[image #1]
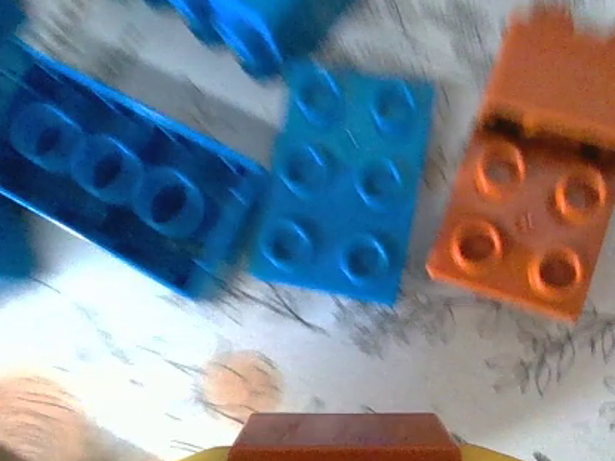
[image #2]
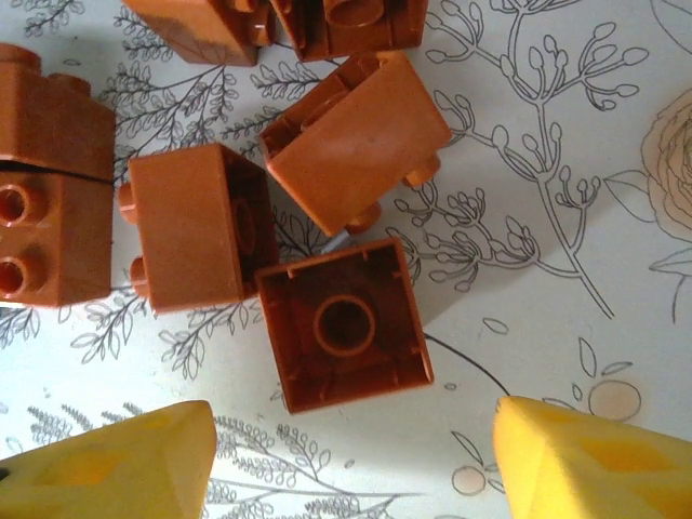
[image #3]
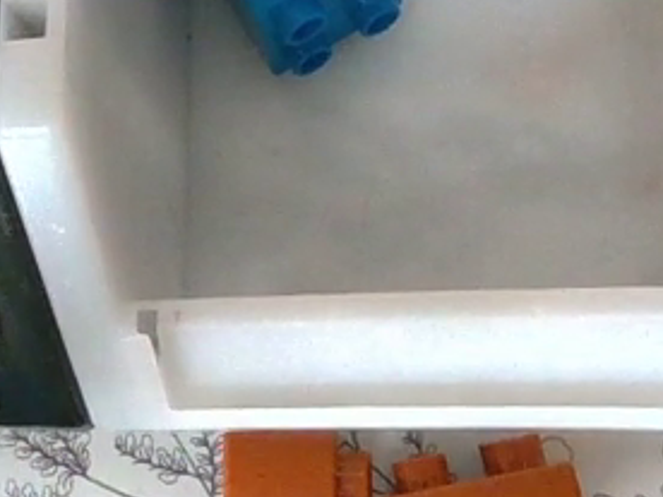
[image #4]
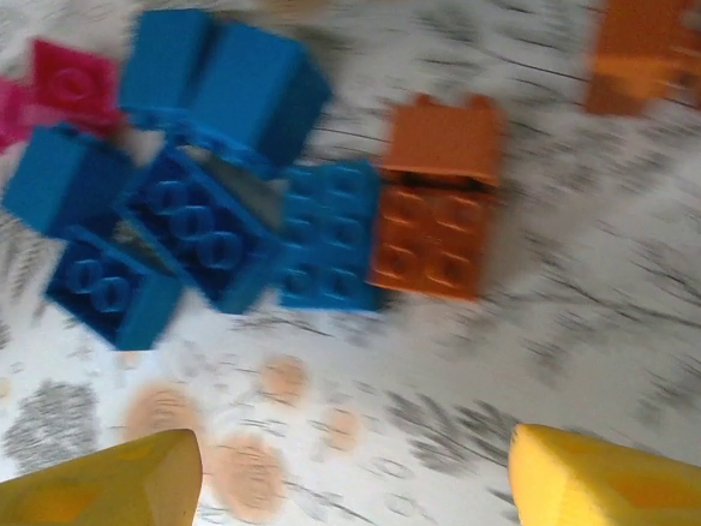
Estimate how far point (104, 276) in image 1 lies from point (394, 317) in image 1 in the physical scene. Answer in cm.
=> I get 7.3 centimetres.
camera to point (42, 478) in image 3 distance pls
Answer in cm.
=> 19.5 centimetres from the camera.
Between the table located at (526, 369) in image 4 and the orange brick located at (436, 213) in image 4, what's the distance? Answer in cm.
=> Straight line: 5.5 centimetres.
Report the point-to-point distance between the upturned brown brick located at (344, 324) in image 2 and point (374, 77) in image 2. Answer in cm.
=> About 5.4 centimetres, straight-line.
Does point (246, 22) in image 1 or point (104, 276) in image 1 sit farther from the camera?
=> Point (104, 276) in image 1 is deeper.
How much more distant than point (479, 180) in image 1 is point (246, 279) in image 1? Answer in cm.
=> Around 2.8 centimetres, I think.
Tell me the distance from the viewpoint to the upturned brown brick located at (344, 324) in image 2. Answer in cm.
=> 9.8 centimetres or so.
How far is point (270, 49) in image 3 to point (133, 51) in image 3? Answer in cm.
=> Straight line: 3.6 centimetres.
